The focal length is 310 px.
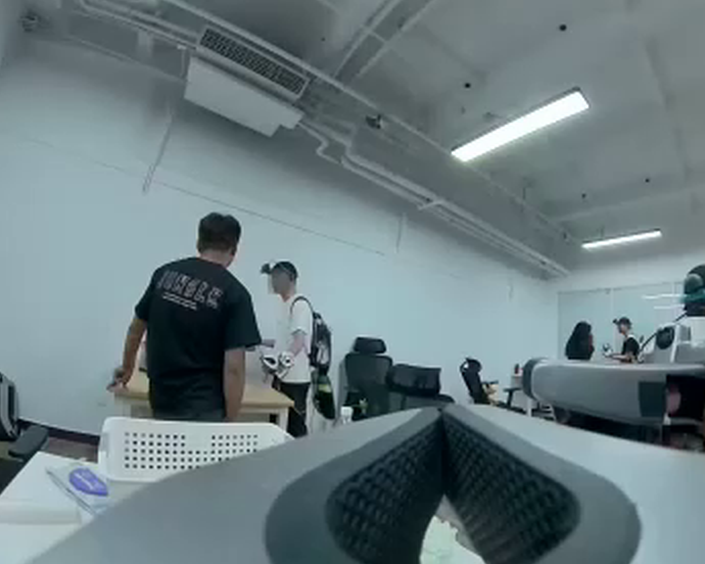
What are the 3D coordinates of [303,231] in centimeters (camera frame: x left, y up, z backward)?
(51.1, 50.6, -322.0)

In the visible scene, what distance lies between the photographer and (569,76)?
6.711 feet

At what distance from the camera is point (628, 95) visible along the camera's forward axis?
1937mm

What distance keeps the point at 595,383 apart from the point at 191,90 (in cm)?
319.0

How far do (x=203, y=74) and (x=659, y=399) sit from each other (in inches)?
116.96

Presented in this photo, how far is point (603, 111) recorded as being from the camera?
2276 millimetres

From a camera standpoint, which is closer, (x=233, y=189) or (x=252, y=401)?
(x=252, y=401)

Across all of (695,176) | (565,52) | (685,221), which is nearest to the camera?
(565,52)

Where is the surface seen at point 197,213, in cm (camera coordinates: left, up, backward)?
(141.1, 58.2, -274.5)

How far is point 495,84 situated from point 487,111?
0.420 metres

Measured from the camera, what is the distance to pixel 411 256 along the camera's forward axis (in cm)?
387.3

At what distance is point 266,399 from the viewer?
6.328 ft

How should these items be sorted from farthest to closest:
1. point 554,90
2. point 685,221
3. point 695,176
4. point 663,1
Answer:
1. point 685,221
2. point 695,176
3. point 554,90
4. point 663,1

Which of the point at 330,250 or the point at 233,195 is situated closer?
the point at 233,195

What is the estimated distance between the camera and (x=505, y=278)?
4800mm

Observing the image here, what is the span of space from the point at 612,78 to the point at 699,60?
0.893m

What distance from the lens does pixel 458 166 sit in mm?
3811

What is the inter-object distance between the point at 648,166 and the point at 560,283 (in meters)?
2.959

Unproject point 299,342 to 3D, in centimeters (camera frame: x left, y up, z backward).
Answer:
(41.9, -46.8, -247.2)

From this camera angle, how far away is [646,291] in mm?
3745

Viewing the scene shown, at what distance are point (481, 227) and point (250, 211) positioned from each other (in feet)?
9.417

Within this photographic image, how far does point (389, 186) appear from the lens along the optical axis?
3.278 m
